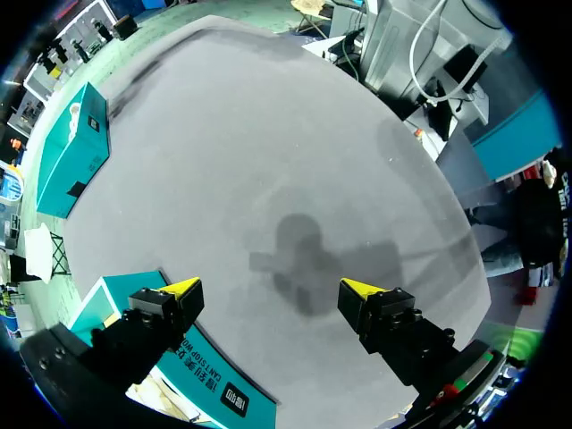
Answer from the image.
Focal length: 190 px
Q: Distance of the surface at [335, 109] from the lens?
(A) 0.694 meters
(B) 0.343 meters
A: (B)
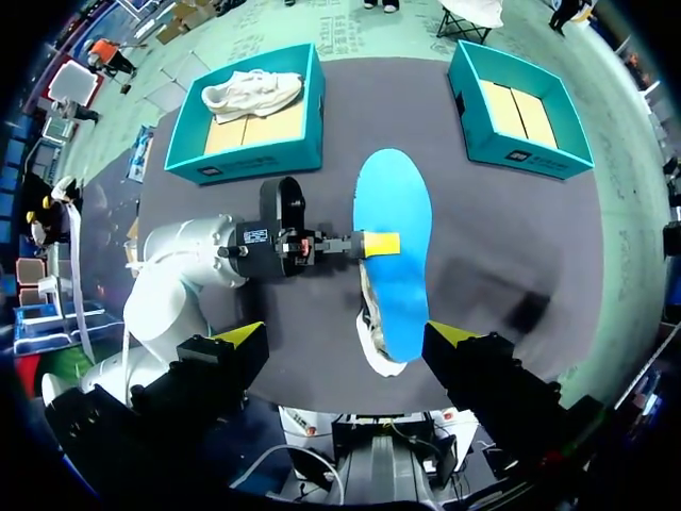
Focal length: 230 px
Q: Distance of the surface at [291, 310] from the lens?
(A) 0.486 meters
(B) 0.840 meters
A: (A)
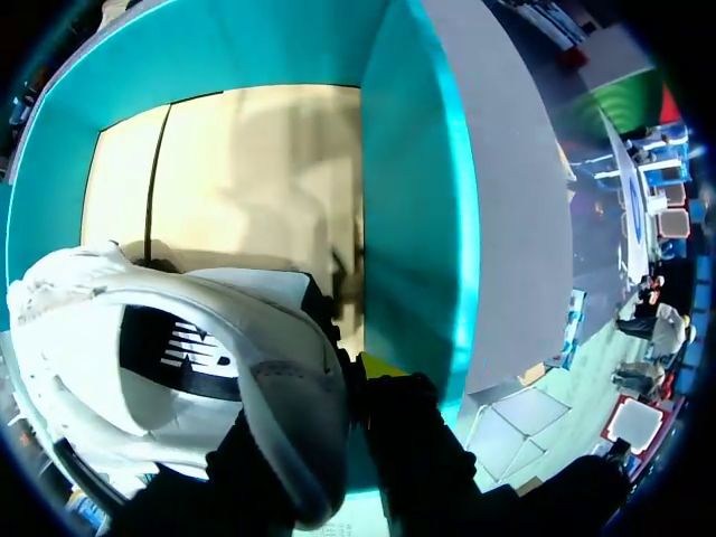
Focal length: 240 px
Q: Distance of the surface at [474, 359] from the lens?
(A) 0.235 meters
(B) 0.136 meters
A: (A)
